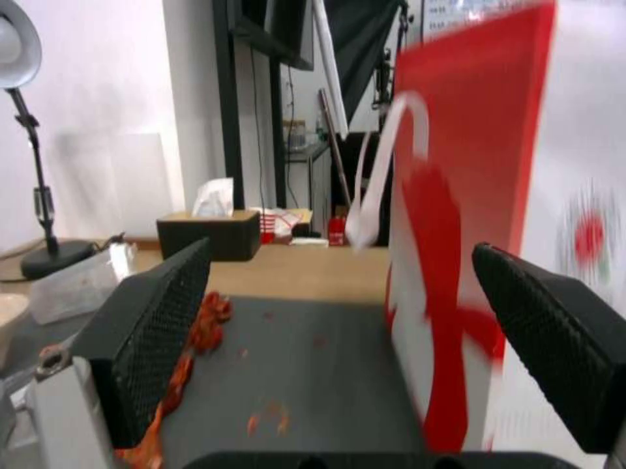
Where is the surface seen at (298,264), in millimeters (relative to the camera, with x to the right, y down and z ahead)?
(-44, 47, 731)

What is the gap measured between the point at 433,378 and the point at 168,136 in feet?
2.60

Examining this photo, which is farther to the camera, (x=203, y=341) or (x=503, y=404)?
(x=203, y=341)

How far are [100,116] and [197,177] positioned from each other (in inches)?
10.76

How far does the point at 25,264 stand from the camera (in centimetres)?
73.7

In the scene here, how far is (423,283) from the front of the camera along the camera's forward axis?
0.963 feet

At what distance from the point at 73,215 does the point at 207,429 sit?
2.825 feet

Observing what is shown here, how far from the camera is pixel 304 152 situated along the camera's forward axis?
1.90 metres

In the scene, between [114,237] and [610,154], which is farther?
[114,237]

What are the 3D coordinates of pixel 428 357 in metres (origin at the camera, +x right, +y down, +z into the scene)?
(0.103, 0.084, 0.294)

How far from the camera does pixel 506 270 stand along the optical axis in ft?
0.33

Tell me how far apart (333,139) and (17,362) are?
7.835 ft

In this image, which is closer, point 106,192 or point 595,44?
point 595,44

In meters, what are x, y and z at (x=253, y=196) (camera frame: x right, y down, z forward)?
(-0.258, -0.127, 1.287)

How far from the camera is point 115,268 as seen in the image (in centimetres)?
55.7

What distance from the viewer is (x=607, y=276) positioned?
0.19 metres

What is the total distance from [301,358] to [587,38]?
390mm

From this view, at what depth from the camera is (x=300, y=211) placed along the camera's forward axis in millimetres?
1467

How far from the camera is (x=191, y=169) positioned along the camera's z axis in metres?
0.90

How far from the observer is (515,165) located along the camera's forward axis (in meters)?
0.17

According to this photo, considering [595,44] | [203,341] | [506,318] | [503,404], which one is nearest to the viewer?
[506,318]

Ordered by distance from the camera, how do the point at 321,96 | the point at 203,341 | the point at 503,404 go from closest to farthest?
the point at 503,404
the point at 203,341
the point at 321,96

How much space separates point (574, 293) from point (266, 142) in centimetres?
140.0
